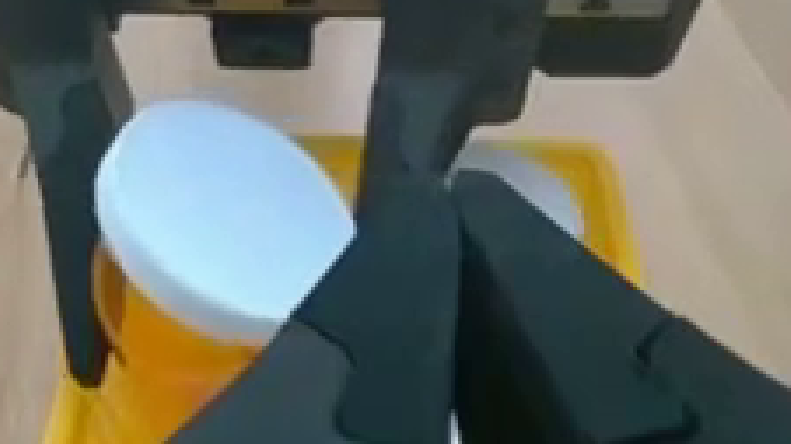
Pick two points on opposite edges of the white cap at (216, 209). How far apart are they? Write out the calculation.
Actual size ≈ 3.5 cm
Endpoints: (145, 295), (279, 134)
Size in pixels = √((279 - 145)² + (295 - 134)²) = 209 px
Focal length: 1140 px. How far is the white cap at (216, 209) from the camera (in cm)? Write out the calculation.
Depth = focal length × actual size / size in pixels = 1140 × 3.5 / 209 = 19.1 cm
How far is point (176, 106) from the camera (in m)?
0.196
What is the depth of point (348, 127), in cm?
35.5
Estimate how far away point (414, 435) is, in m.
0.061
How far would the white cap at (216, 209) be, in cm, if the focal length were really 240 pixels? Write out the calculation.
Depth = focal length × actual size / size in pixels = 240 × 3.5 / 209 = 4.0 cm
